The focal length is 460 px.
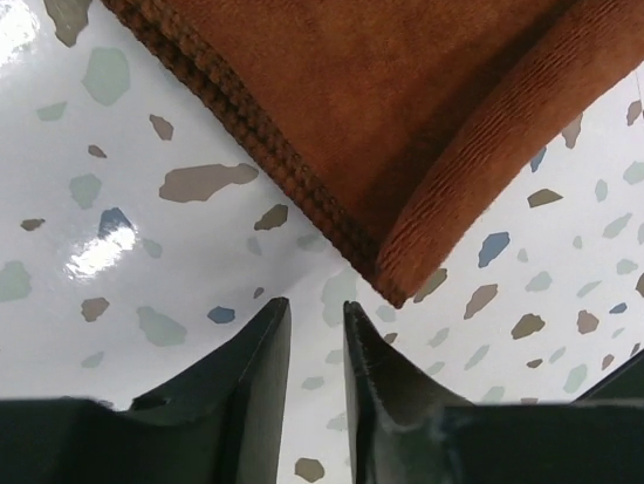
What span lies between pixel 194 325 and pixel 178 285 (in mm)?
18

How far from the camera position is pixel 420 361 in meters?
0.21

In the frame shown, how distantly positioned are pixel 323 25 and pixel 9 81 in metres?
0.09

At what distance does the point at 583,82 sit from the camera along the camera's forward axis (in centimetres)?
15.1

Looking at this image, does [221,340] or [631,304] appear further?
[631,304]

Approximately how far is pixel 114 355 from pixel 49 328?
2.3cm

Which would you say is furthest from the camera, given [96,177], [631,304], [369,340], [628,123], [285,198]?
[631,304]

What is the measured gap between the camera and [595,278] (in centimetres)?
22.5

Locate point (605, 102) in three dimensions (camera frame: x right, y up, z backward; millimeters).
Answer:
(117, 57, -181)

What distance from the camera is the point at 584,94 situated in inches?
6.04

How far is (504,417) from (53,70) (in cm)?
13.8

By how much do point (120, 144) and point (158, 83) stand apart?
22 mm

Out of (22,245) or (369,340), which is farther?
(22,245)

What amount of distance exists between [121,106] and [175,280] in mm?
60

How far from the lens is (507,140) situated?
0.15 m

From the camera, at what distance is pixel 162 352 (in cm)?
17.1

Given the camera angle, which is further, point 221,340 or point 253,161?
point 221,340

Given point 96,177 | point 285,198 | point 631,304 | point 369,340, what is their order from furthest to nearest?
point 631,304 > point 285,198 > point 96,177 > point 369,340

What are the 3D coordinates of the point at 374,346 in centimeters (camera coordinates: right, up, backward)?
(1.2, -2.3, -10.2)

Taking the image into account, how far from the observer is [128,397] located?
175 mm

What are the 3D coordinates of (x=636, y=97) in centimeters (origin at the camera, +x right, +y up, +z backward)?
(13.3, 6.1, -18.5)

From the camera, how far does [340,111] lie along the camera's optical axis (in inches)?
5.65

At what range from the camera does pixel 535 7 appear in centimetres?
14.8
